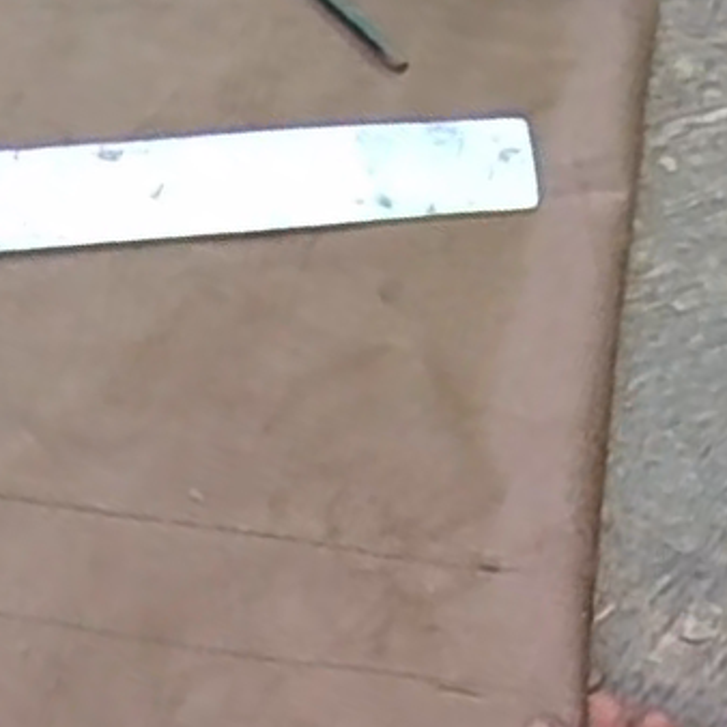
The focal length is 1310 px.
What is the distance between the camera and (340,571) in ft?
1.806

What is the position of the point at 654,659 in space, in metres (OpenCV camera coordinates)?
(0.121, 0.124, 0.554)

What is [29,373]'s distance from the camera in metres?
0.574

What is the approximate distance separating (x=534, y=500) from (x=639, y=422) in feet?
0.227

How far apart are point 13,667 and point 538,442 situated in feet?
0.791

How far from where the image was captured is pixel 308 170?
0.611 m

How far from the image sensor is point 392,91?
633 millimetres

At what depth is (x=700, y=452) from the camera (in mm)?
590

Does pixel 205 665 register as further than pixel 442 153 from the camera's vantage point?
No

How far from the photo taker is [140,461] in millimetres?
566

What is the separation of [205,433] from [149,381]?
0.114 ft

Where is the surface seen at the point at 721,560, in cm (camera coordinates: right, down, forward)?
(15.1, 8.4, 57.0)

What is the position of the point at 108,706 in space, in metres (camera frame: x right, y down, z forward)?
(-0.105, 0.142, 0.528)

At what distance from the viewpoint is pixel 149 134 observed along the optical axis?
615 mm

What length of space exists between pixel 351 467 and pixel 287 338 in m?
0.066

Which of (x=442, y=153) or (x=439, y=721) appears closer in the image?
(x=439, y=721)

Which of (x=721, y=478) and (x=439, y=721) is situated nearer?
(x=439, y=721)

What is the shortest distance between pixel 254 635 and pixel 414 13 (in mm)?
308

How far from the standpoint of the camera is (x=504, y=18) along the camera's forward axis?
0.649 m

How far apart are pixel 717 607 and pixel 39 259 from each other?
1.089 feet

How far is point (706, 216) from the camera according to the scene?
2.059 feet
